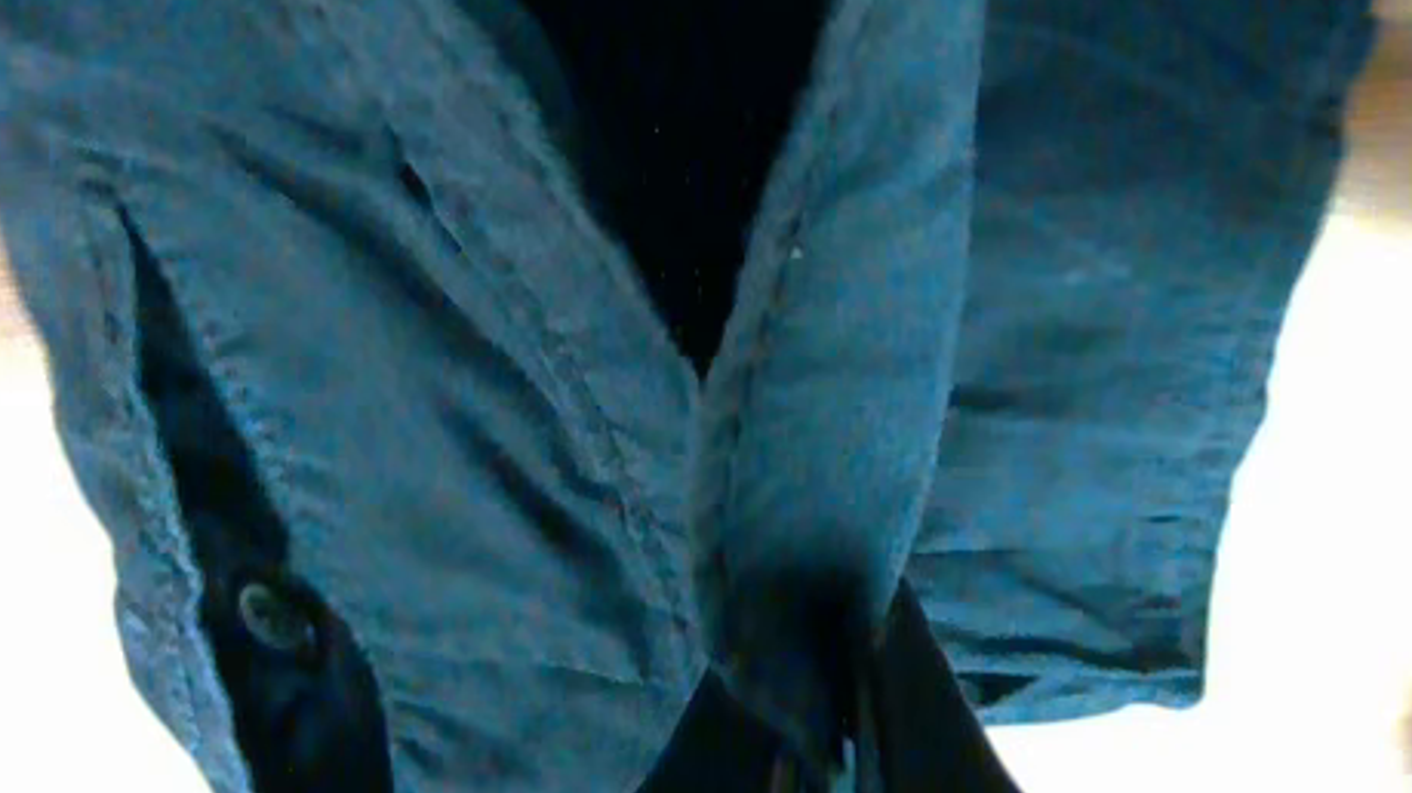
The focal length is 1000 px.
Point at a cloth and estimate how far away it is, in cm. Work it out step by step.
Position in the image: (469, 272)
Opposite edges: (13, 270), (1299, 270)
Size in the image = 1299 − 13 = 1286 px
Physical size ≈ 31.9 cm
Depth = focal length × physical size ÷ size in the image = 1000 × 31.9 ÷ 1286 = 24.8 cm
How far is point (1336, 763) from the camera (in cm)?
33.4
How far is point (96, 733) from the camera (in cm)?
28.3
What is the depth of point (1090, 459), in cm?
27.6
